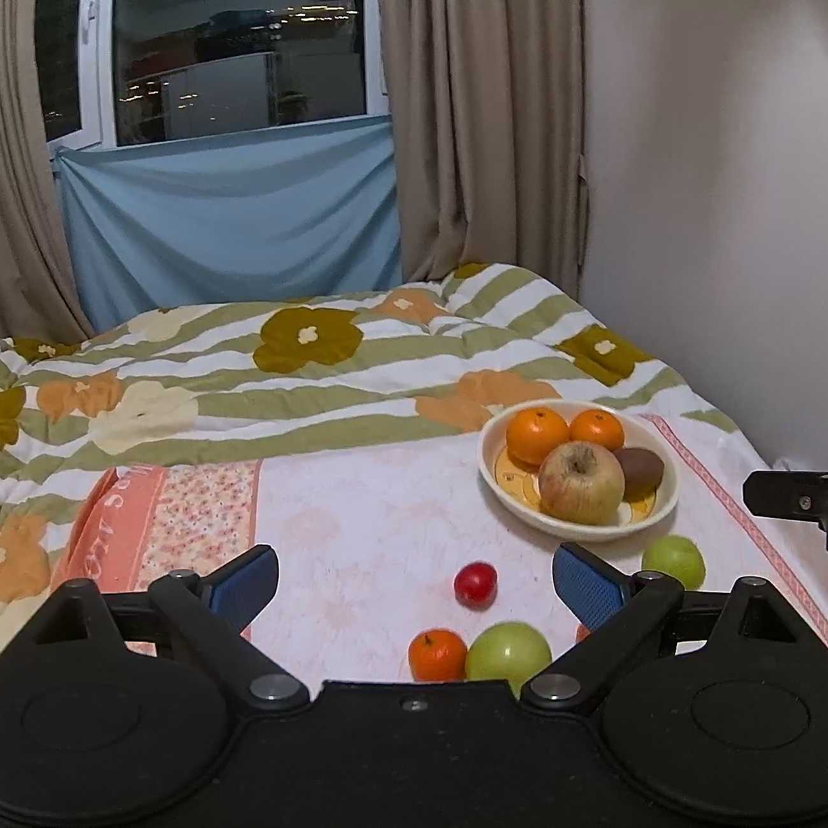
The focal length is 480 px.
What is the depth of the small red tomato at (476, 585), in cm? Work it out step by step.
Physical size ≈ 3.1 cm
Edge pixels: (453, 585), (496, 585)
Size in the image = 496 - 453 = 43 px
Depth = focal length × physical size / size in the image = 480 × 3.1 / 43 = 34.6 cm
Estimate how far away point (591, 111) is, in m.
1.18
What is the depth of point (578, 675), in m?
0.07
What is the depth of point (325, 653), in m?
0.30
